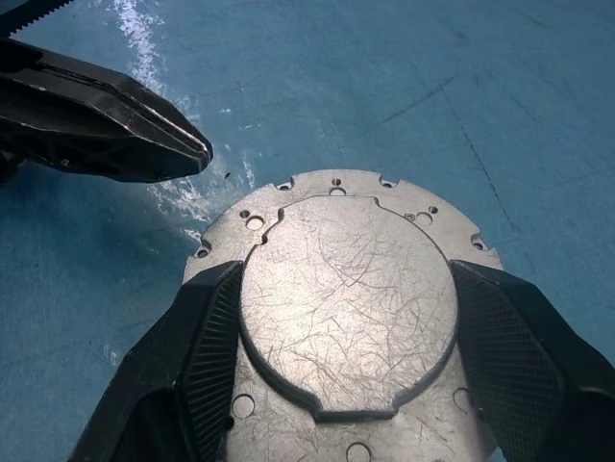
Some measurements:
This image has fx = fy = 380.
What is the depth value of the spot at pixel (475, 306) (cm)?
9.0 cm
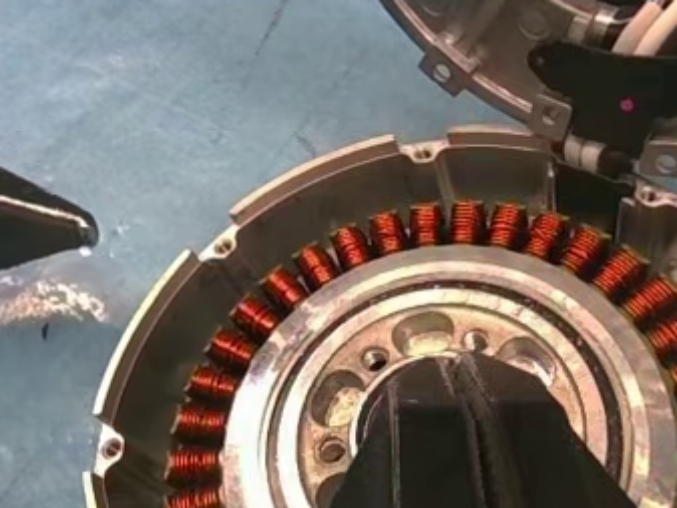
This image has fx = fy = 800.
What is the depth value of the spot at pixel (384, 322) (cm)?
11.3 cm
